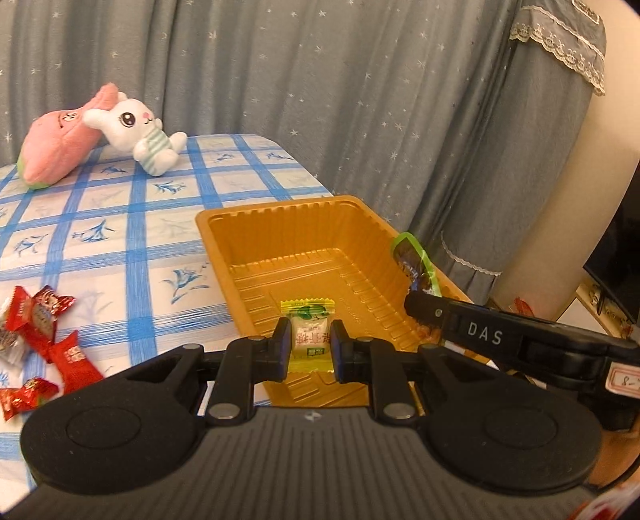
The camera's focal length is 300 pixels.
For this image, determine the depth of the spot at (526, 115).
Estimated at 79.3 cm.
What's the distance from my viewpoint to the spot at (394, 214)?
Maybe 121.1 cm.
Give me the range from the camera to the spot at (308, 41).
About 67.0 cm.
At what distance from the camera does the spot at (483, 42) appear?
82.5 cm.
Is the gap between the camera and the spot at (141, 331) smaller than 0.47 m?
yes
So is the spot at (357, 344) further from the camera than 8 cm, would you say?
yes
